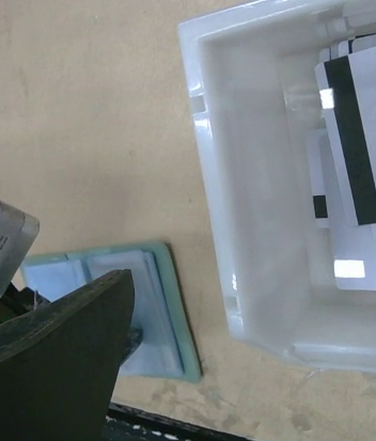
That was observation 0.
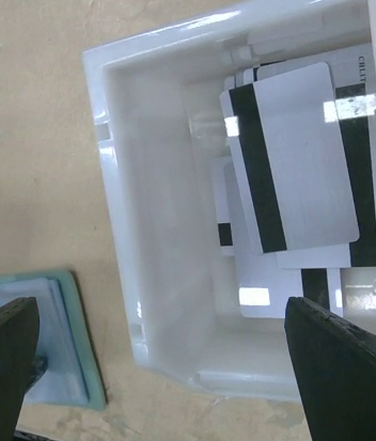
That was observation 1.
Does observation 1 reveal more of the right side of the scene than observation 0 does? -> Yes.
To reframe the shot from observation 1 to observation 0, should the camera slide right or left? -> Left.
